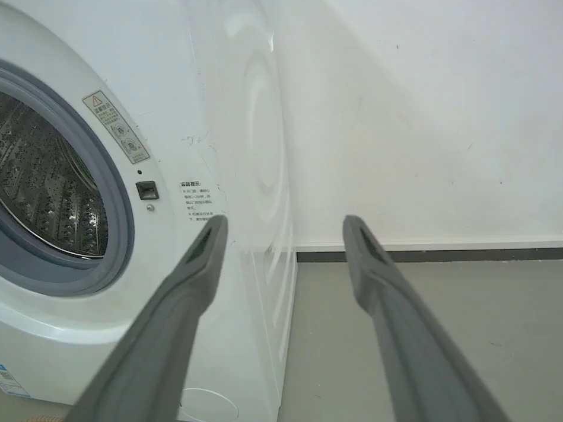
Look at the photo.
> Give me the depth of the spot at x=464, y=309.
72.7 cm
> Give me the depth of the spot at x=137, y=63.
25.5 cm
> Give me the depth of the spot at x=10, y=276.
44.6 cm
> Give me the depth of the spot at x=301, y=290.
86.4 cm
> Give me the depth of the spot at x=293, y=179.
84.4 cm
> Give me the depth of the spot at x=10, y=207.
50.9 cm
